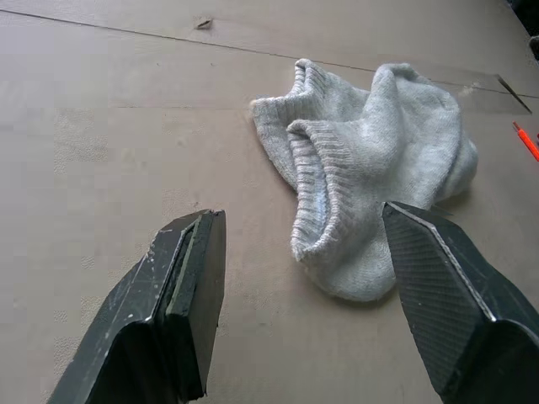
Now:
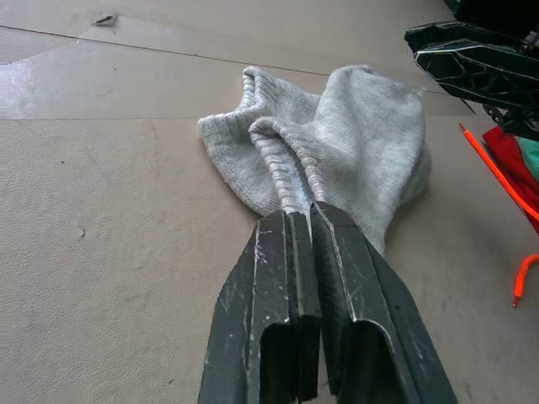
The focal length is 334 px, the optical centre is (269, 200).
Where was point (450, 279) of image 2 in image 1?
hidden
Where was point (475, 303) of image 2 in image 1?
hidden
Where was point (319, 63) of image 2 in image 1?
[380, 60]
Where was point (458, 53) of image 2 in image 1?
moved
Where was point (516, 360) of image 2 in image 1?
out of view
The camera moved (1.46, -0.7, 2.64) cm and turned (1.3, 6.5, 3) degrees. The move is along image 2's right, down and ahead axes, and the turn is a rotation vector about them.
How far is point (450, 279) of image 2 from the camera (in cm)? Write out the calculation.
In image 1: hidden, so can't triangulate
Depth by eye ~ 19.8 cm
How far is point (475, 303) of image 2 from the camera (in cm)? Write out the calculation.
In image 1: hidden, so can't triangulate
Depth by eye ~ 19.9 cm
